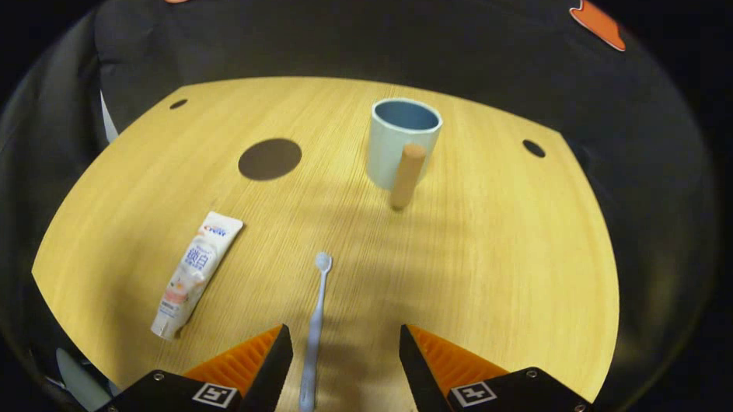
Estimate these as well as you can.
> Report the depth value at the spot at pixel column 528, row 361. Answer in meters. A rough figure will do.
0.17 meters
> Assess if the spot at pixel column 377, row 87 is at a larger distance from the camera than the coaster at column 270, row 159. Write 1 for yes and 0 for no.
1
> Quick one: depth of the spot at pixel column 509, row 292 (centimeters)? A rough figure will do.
22 centimeters
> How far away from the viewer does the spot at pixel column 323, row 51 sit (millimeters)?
446 millimeters
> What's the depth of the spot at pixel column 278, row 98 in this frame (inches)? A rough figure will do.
18 inches
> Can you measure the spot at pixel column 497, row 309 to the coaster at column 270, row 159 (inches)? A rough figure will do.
14 inches
